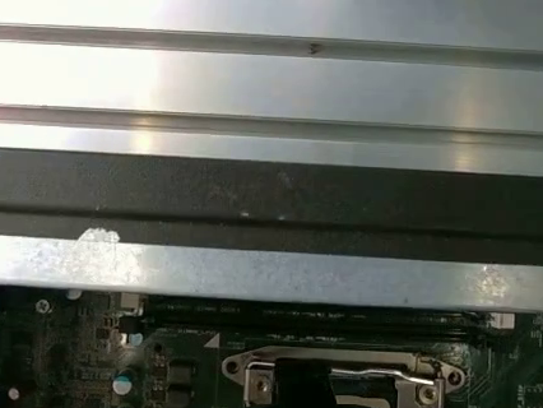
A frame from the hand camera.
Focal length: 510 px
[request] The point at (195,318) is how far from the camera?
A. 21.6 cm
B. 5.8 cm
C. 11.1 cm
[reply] A
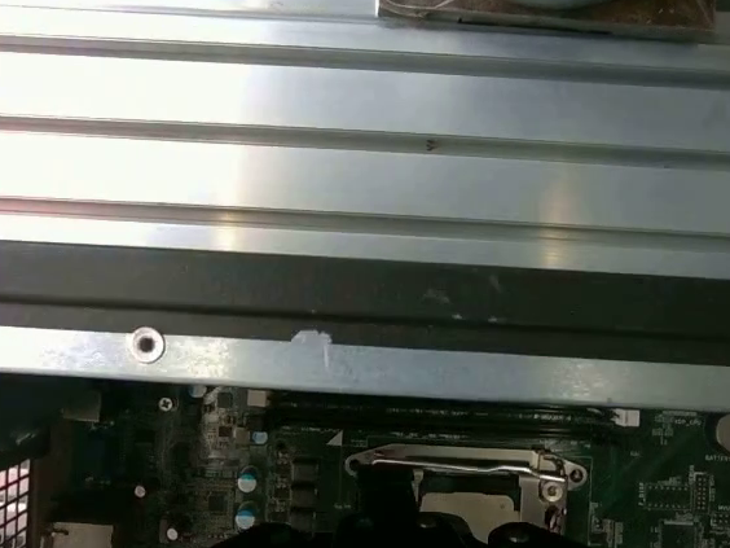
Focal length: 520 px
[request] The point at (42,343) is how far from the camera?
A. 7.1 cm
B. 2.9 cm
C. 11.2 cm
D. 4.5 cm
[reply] A
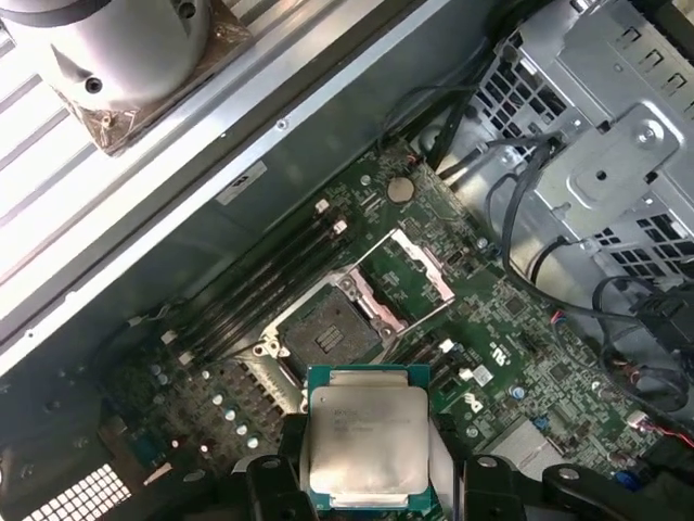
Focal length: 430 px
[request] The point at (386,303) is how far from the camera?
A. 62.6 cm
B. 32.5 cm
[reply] B
